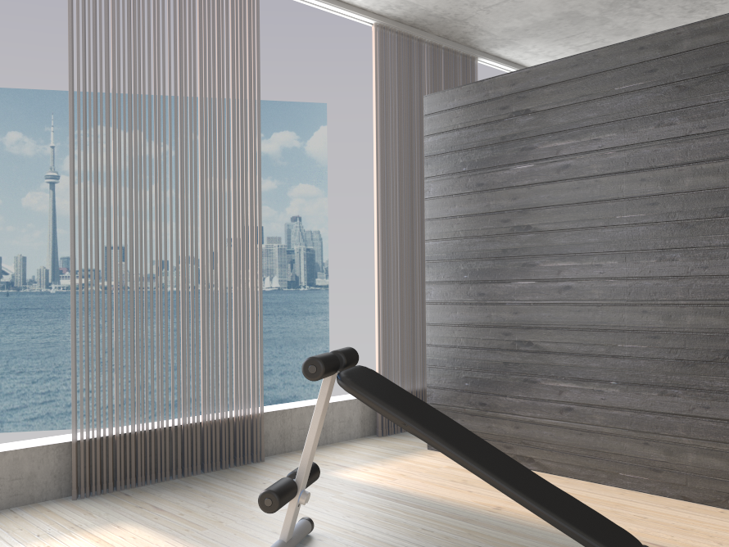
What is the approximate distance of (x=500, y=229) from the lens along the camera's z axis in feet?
13.2

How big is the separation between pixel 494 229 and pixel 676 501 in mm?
1634

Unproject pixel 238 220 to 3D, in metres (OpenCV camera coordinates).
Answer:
(-0.70, -0.29, 4.02)

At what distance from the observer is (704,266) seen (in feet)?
10.6

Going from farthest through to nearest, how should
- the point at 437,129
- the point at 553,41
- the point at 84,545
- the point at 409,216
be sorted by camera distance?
the point at 553,41, the point at 409,216, the point at 437,129, the point at 84,545

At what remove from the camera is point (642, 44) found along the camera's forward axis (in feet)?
11.4

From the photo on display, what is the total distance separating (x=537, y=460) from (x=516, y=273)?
1.00m

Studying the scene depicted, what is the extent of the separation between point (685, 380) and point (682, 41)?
5.01 ft

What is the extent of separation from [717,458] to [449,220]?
74.0 inches

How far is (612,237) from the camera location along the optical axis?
356 centimetres

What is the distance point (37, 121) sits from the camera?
31.1 metres

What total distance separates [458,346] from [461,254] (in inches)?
21.2

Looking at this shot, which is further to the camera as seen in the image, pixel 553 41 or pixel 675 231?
pixel 553 41

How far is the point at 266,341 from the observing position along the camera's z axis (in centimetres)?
3324

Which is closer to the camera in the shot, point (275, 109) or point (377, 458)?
point (377, 458)

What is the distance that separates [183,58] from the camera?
150 inches

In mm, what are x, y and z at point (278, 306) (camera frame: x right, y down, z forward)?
(-3954, 1534, 33420)

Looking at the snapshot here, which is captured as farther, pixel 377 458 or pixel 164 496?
pixel 377 458

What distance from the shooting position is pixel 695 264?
3.27m

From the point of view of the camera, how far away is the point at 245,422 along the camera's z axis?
401cm

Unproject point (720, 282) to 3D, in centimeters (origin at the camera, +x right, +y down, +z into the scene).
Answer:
(155, 4, 320)

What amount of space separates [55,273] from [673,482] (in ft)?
103

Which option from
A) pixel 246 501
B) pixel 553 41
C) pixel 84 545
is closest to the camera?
pixel 84 545
